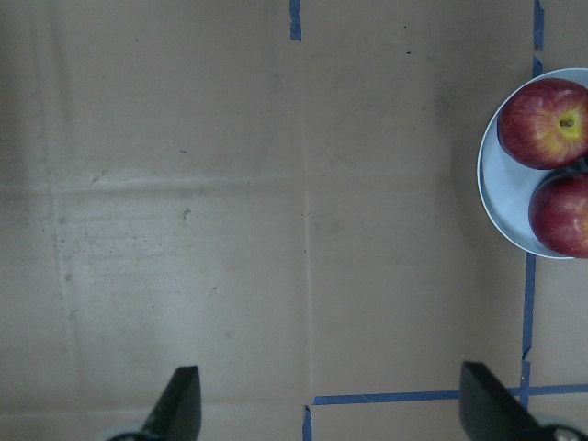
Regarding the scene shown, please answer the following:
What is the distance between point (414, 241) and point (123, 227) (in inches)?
11.68

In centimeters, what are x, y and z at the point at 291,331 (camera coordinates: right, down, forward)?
(-0.4, 11.7, 45.1)

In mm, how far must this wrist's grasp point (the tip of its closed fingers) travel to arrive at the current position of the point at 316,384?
322

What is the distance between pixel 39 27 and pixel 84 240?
208 millimetres

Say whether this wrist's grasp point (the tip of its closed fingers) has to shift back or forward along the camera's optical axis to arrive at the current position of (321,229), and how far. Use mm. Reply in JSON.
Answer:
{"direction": "forward", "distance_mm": 276}

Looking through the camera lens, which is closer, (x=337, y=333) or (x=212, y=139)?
(x=212, y=139)

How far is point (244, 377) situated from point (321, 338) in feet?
0.301

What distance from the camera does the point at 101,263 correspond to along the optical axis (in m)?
0.436

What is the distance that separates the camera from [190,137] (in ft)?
1.380

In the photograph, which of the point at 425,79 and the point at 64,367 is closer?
the point at 425,79

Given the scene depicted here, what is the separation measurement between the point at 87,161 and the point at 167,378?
9.41 inches

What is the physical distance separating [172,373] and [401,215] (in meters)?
0.293

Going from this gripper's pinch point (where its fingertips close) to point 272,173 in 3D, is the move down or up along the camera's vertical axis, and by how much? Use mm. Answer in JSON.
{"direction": "up", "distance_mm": 105}

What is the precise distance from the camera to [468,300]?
17.69 inches

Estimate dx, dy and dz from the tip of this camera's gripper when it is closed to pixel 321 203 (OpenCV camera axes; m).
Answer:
(0.014, -0.075, 0.272)

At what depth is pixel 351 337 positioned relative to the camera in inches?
17.82

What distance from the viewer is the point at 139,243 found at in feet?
1.425

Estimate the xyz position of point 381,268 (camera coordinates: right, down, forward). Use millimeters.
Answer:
(89, 50, 443)

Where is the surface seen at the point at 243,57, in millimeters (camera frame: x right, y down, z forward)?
(-50, -157, 411)

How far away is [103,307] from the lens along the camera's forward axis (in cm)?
44.3

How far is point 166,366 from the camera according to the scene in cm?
45.3

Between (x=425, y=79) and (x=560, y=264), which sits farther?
(x=560, y=264)

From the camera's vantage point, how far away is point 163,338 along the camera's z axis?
0.449m

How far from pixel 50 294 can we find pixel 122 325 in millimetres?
79

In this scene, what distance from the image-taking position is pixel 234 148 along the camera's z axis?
0.423 m
